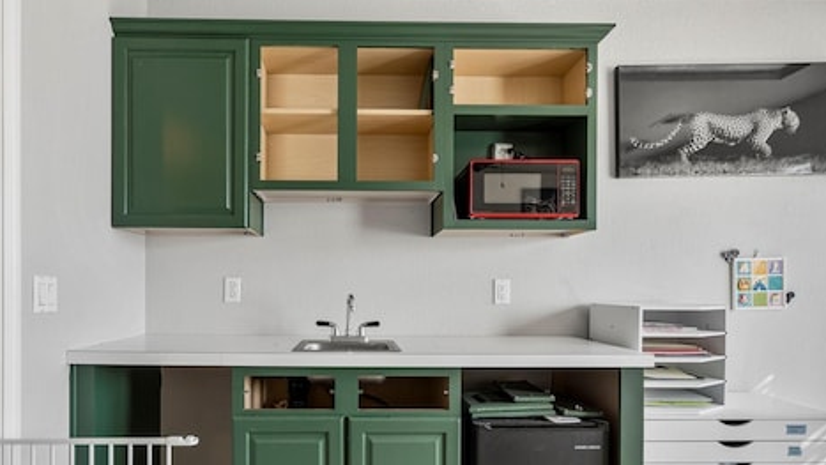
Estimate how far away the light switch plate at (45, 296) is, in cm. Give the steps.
Opposite edges: (45, 275), (45, 313)
Actual size ~ 12.0 cm
Size in the image = 313 - 275 = 38 px
Focal length ~ 550 px
Depth = focal length * actual size / size in the image = 550 * 12.0 / 38 = 173.7 cm
